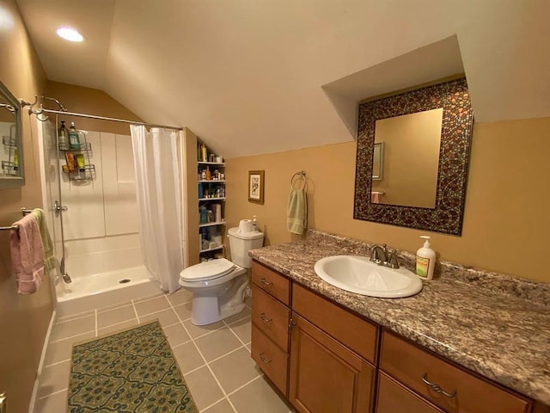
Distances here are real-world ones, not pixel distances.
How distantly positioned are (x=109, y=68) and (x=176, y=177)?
1194mm

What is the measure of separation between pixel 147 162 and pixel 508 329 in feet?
9.16

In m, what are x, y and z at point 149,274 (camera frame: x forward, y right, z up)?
(2.80, -1.47, -0.79)

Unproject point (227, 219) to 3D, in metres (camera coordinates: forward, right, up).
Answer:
(2.96, -0.59, -0.16)

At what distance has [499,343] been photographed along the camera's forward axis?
2.23ft

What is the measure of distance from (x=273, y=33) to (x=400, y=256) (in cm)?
132

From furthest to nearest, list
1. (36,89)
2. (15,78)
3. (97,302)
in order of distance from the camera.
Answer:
(97,302) → (36,89) → (15,78)

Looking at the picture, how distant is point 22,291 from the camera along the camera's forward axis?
1.04 meters

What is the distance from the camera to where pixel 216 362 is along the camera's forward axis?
170cm

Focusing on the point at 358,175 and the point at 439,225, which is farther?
the point at 358,175

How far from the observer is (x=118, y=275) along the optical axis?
112 inches

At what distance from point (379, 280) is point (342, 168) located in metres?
0.74

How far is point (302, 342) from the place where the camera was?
3.88 ft

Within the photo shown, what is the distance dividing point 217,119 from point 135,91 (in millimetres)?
1060

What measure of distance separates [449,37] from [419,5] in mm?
160

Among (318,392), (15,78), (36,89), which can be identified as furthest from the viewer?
(36,89)

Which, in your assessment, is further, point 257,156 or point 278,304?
point 257,156

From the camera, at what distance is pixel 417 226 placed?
127cm

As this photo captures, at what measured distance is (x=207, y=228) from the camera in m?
3.00

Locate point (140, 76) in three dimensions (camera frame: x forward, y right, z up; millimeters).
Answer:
(2154, -1211, 1172)

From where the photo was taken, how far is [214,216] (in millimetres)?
2979

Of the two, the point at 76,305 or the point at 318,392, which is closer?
the point at 318,392

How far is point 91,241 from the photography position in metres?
2.84
